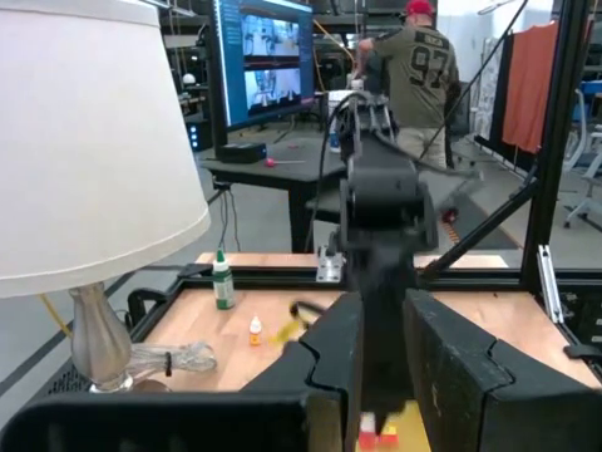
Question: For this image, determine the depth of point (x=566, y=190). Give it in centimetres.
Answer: Roughly 341.9 centimetres from the viewpoint.

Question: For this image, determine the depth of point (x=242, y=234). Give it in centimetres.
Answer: Roughly 300.7 centimetres from the viewpoint.

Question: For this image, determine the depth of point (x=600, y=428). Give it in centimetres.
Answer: Roughly 3.3 centimetres from the viewpoint.

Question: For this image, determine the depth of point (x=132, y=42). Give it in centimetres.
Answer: Roughly 33.6 centimetres from the viewpoint.

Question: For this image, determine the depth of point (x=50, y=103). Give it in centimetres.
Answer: Roughly 30.0 centimetres from the viewpoint.

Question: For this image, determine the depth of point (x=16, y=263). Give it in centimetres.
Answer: Roughly 30.8 centimetres from the viewpoint.

